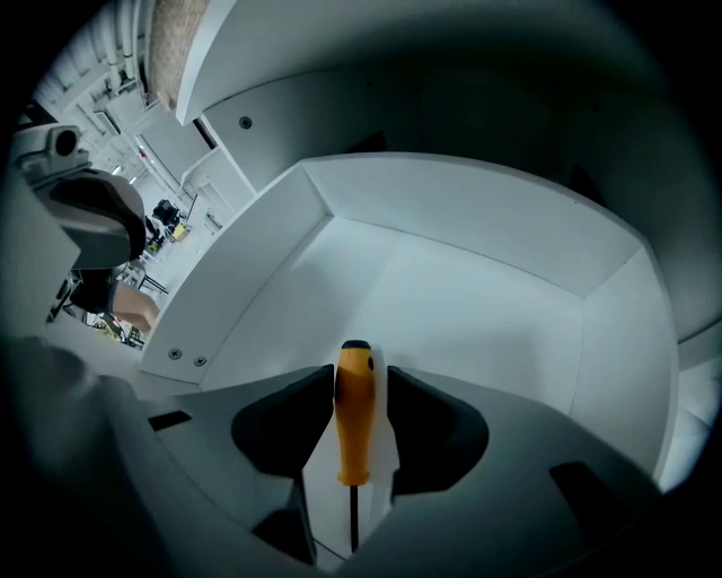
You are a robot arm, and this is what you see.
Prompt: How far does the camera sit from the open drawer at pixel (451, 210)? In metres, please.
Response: 0.132 metres.

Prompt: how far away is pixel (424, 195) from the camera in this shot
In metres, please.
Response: Roughly 0.137 metres.

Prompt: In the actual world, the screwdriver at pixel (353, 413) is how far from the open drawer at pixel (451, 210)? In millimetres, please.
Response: Around 173 millimetres.

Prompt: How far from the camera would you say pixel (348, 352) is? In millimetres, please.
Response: It's about 99 millimetres away.

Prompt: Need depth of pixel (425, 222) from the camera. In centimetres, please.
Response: The depth is 15.8 centimetres.

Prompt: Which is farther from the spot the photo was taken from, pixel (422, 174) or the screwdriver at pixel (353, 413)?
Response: My answer is pixel (422, 174).

